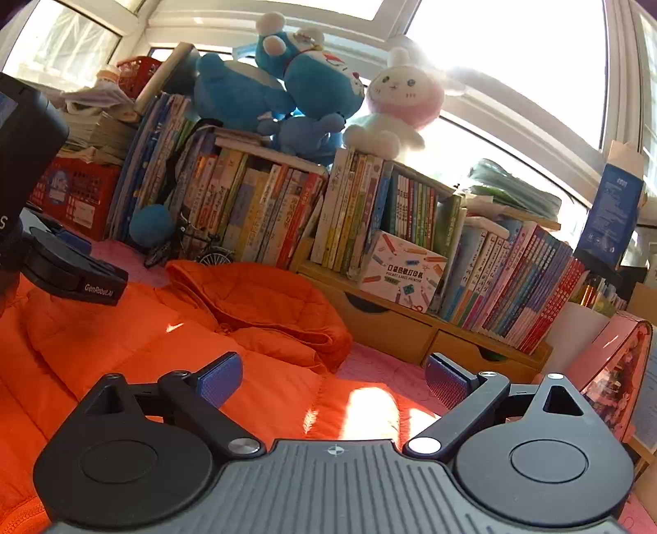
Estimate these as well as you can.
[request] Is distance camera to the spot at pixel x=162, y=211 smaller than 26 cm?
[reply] Nope
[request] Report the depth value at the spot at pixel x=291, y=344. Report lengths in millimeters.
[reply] Roughly 296 mm.
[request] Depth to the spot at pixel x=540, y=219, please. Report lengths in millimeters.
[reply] 486 mm, roughly.
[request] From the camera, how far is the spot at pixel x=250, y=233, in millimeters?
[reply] Its depth is about 500 mm.
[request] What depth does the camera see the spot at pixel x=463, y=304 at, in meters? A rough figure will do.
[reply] 0.48 m or so.
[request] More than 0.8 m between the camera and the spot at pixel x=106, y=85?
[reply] Nope
